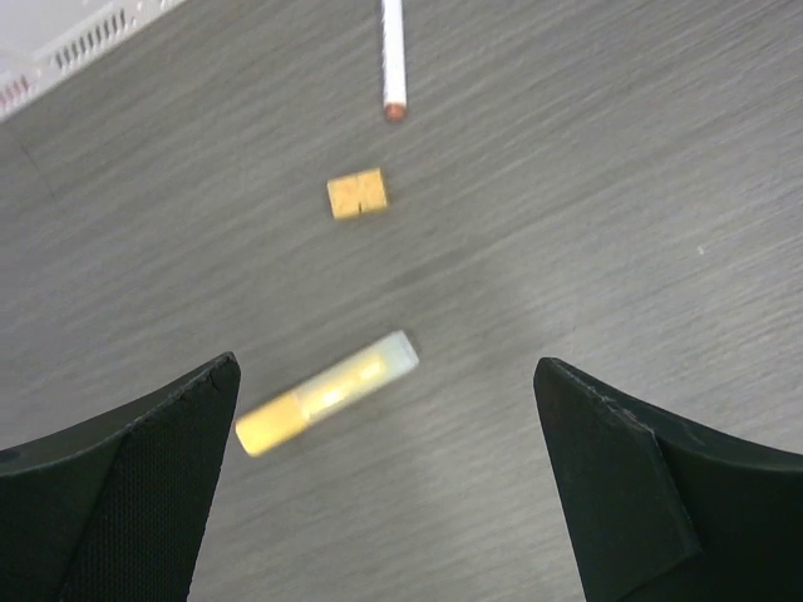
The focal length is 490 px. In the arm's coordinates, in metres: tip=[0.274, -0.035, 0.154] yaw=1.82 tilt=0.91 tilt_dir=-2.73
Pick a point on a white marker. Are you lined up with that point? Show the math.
White marker: at (397, 87)
Going straight down, the gripper lands at: (440, 338)
Offset right in the image ≈ -0.023 m
Offset up in the image ≈ 0.144 m
Image right, in the arm's axes = (cos(yaw), sin(yaw)) = (cos(1.82), sin(1.82)) = (-0.247, 0.969)
Image up, in the arm's axes = (-sin(yaw), cos(yaw)) = (-0.969, -0.247)
Move = offset right × image right + offset up × image up = -0.023 × (-0.247, 0.969) + 0.144 × (-0.969, -0.247) = (-0.134, -0.058) m
New position = tip + move = (0.274, -0.035) + (-0.134, -0.058) = (0.140, -0.093) m
Distance to move = √((-0.134)² + (-0.058)²) = 0.146 m
Lined up (within 0.02 m)? 0.146 ≥ 0.02, so no
